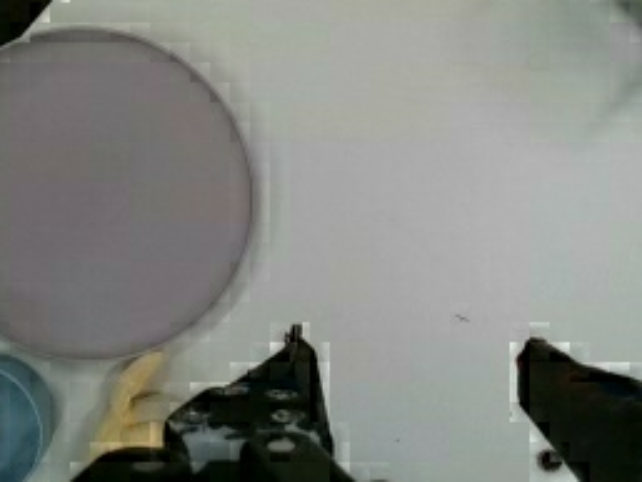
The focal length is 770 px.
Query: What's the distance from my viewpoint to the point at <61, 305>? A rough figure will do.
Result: About 53 cm.
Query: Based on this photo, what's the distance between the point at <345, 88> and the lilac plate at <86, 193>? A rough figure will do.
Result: About 20 cm, straight-line.
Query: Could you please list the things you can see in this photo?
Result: I can see a round, flat, mauve plate, part of a round blue object, a yellowish object, and the black jaws of a gripper over a pale surface.
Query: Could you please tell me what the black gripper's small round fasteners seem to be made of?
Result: They seem to be made of metal.
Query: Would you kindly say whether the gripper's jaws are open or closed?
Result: They are open.
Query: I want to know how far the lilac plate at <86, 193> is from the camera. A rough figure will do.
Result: Depth: 53 cm.
